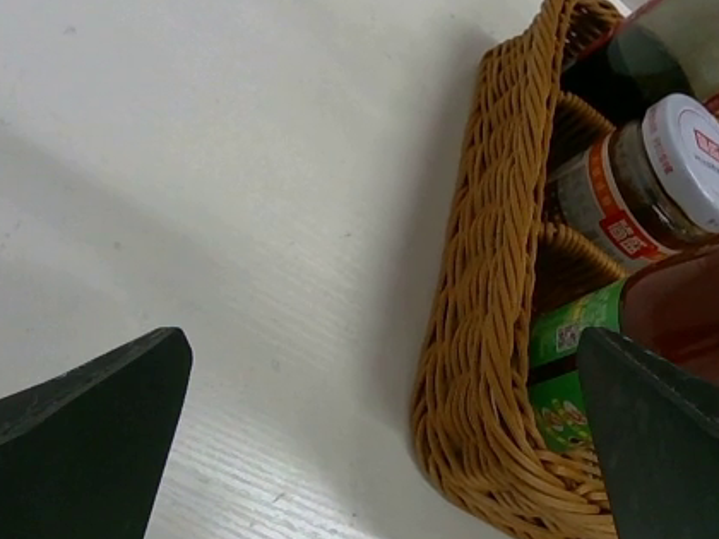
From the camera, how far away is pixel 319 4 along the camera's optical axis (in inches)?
13.10

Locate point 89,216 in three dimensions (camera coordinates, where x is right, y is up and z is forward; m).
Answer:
(-0.090, 0.018, 0.228)

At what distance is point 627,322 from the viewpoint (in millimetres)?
207

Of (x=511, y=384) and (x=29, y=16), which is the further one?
(x=29, y=16)

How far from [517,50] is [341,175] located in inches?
5.12

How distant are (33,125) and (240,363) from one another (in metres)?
0.106

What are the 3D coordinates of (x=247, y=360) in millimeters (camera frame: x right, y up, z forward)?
(-39, -32, 237)

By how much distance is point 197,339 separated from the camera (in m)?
0.231

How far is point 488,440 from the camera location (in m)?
0.215

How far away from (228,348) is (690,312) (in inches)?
5.92

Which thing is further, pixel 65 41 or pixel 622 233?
pixel 622 233

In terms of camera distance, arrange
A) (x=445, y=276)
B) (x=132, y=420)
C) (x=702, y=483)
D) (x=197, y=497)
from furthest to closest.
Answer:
(x=445, y=276)
(x=197, y=497)
(x=132, y=420)
(x=702, y=483)

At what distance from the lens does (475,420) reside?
0.747 feet

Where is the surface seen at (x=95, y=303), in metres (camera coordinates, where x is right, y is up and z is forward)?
(-0.084, -0.011, 0.218)

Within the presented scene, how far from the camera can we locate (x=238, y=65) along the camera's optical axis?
28.9 centimetres

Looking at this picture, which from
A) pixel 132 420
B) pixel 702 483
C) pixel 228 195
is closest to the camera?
pixel 702 483

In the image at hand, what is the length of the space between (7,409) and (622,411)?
3.98 inches

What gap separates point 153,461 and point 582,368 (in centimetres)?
9.3

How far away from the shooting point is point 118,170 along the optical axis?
0.240 m

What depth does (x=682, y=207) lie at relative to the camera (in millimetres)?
257

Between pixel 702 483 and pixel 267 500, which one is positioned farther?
pixel 267 500

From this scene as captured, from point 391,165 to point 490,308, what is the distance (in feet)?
0.339

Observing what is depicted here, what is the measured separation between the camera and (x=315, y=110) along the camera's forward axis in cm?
30.3
